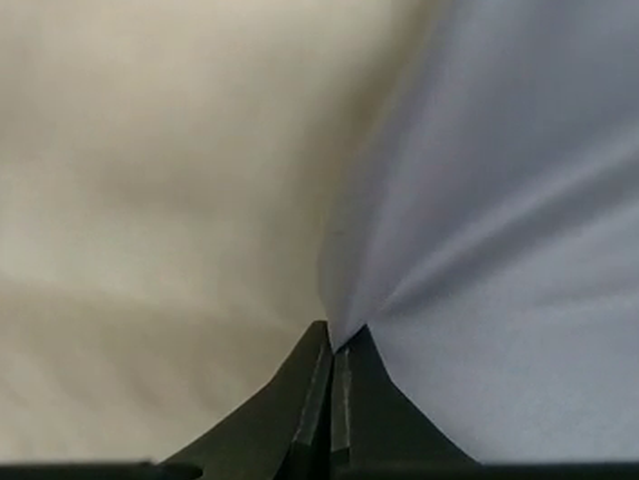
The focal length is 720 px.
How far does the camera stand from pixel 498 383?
8.78 inches

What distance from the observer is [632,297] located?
0.716ft

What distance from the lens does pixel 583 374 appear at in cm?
22.3

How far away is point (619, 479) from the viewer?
0.033 m

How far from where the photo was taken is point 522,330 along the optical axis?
221 mm

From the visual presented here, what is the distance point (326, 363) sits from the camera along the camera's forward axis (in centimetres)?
11.5

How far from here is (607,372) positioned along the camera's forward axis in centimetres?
22.3

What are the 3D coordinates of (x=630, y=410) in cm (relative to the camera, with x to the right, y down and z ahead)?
(10.1, 5.5, 22.6)

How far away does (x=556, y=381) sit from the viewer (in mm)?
223

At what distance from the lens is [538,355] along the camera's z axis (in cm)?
22.2

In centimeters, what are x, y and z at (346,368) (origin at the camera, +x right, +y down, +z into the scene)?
(0.4, 2.0, 11.2)
